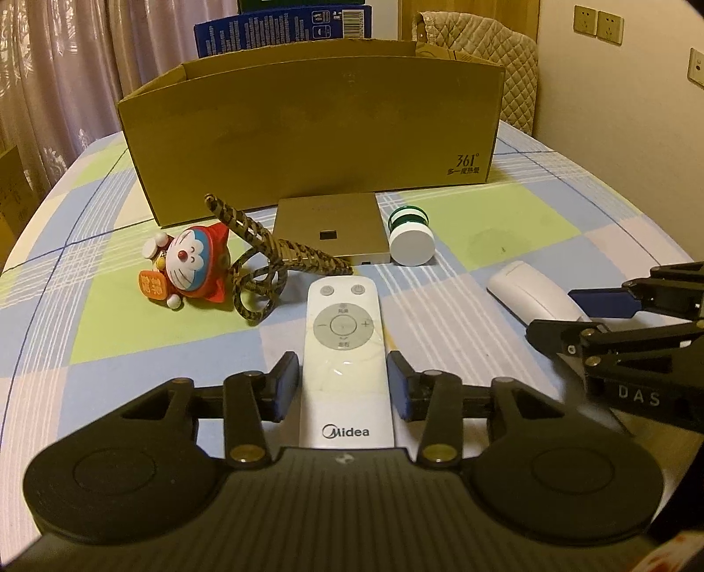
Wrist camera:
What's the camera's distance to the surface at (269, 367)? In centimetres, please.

about 17.4 cm

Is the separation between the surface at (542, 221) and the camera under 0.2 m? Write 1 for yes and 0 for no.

0

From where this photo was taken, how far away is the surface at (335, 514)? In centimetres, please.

about 4.5 cm

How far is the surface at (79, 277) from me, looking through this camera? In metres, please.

about 0.233 m

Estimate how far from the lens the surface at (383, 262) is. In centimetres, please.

about 23.1 cm

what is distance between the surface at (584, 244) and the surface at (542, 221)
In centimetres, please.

about 4.7 cm

